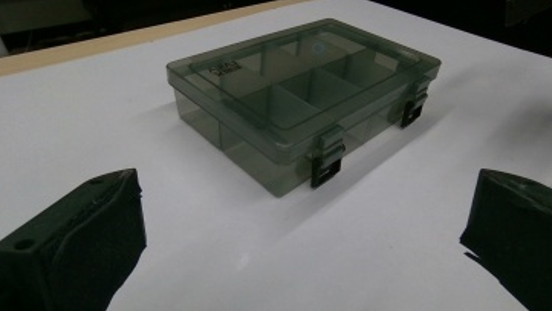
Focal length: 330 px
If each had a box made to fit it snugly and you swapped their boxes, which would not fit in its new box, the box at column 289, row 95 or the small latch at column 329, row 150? the box
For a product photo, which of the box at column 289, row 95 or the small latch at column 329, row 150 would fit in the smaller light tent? the small latch
